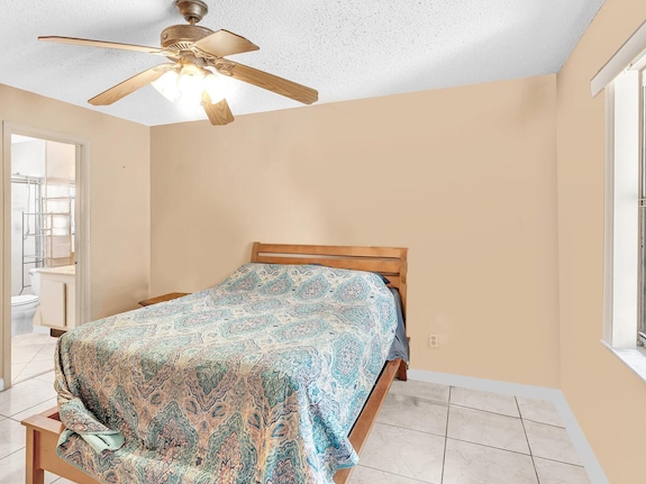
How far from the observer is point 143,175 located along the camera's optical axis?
13.3ft

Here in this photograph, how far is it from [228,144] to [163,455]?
2902 mm

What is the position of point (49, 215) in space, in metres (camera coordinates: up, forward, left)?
(0.34, 4.66, 3.46)

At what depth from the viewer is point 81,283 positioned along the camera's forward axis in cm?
349

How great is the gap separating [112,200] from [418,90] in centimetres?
305

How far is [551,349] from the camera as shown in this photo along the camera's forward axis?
2735mm

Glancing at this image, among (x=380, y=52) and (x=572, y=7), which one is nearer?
(x=572, y=7)

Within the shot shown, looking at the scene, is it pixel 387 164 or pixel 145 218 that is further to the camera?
pixel 145 218

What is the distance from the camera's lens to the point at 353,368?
187 centimetres

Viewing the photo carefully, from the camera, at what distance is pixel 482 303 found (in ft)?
9.51

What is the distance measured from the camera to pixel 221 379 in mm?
1479

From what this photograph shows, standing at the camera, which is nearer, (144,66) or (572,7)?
(572,7)

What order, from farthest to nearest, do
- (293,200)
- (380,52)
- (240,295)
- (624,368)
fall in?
(293,200) > (240,295) > (380,52) > (624,368)

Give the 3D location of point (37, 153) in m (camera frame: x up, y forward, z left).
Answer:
(1.22, 5.05, 3.93)

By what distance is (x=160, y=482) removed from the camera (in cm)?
145

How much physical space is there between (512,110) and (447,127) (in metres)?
0.46

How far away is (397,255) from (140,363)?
2.07m

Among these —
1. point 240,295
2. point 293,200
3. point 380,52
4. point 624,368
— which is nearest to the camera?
point 624,368

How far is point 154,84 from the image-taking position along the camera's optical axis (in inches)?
75.1

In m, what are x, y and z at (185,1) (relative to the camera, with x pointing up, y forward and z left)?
(1.14, 1.76, 0.65)

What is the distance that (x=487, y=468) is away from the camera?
2.03m

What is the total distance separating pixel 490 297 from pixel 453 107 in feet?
4.86

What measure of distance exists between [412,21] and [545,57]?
3.34ft
